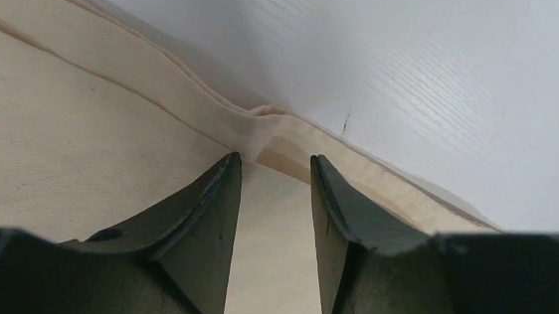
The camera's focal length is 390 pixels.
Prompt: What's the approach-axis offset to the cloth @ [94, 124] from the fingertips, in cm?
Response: Roughly 1.0 centimetres

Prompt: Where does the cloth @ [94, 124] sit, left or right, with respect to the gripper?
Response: Left

